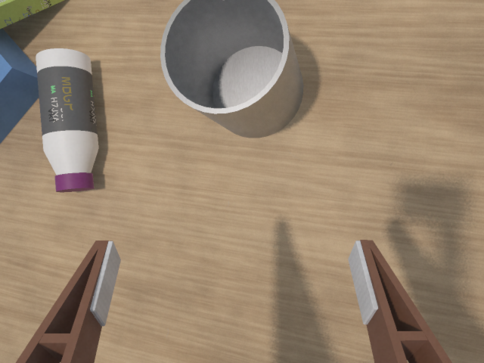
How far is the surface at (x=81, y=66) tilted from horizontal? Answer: around 75 degrees
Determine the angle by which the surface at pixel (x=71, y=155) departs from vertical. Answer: around 49 degrees
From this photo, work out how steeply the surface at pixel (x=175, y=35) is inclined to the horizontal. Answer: around 90 degrees
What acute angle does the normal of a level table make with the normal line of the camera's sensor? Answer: around 14 degrees
